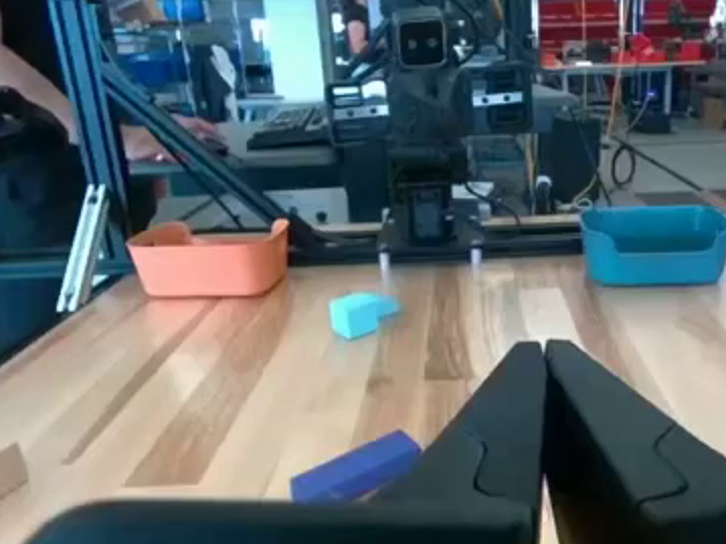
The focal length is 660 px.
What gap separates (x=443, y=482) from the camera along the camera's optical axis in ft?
0.20

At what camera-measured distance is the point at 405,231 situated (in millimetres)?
797

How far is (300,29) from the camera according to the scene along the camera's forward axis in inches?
146.59

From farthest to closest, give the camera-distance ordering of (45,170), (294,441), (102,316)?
(45,170) → (102,316) → (294,441)

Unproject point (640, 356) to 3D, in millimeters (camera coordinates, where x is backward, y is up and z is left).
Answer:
(-503, -70, -226)

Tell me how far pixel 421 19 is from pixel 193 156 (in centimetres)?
34.6

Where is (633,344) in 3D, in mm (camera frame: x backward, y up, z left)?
(-523, -62, -229)

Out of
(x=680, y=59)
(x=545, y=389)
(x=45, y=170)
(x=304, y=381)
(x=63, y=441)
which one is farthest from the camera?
(x=680, y=59)

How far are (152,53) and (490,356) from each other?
3.94 m

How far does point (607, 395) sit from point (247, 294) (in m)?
0.66

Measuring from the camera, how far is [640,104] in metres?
3.87

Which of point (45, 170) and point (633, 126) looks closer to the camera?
point (45, 170)

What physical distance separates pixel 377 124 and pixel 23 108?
1.754 feet

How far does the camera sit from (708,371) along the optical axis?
1.537 ft

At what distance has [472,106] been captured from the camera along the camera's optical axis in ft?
1.97

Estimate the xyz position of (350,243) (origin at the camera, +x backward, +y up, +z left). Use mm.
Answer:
(-814, 35, 11)

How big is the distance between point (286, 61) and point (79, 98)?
318.1 centimetres

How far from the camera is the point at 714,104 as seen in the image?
3.81 metres

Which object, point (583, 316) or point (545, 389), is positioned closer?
point (545, 389)

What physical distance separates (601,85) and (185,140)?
354.9cm

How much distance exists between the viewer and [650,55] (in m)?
3.74

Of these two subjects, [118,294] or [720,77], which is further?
[720,77]

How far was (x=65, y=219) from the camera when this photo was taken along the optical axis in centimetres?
95.4
